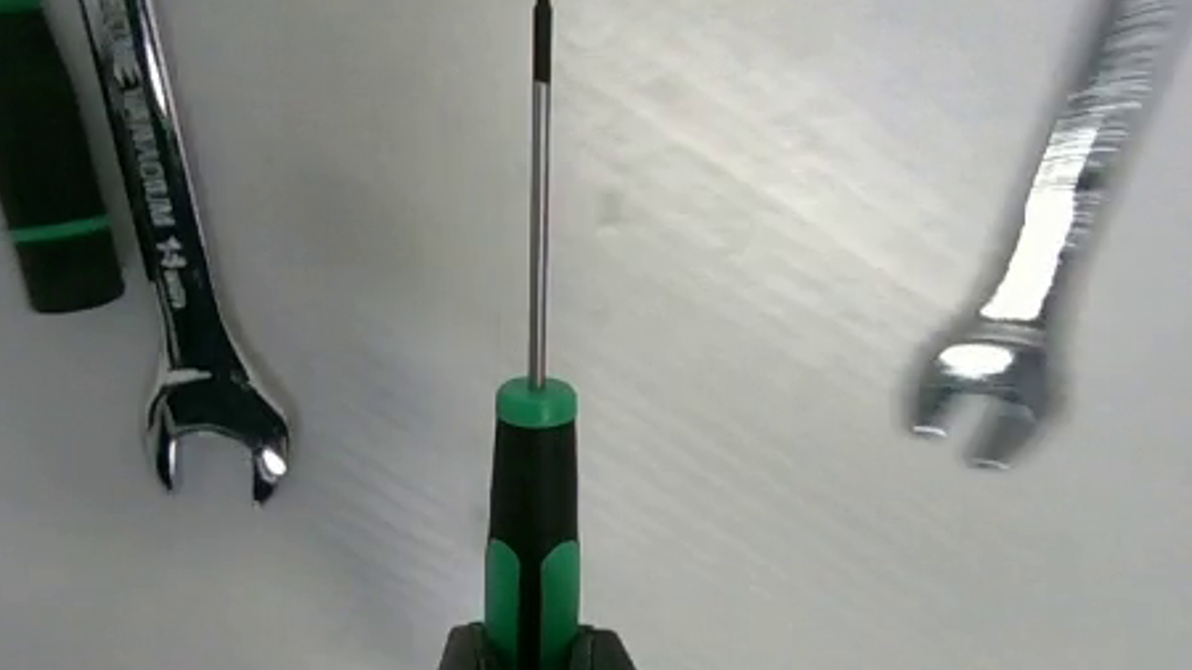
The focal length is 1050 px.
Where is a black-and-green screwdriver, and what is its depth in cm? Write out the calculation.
Pixel: (533, 467)
Endpoints: (494, 467), (576, 467)
Apparent size = 576 - 494 = 82 px
Real size ≈ 1.0 cm
Distance from the camera = focal length × real size / apparent size = 1050 × 1.0 / 82 = 12.8 cm
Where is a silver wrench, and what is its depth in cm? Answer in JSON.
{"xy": [994, 353], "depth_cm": 20.2}
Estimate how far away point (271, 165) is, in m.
0.178
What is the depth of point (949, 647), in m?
0.231
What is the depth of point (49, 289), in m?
0.178
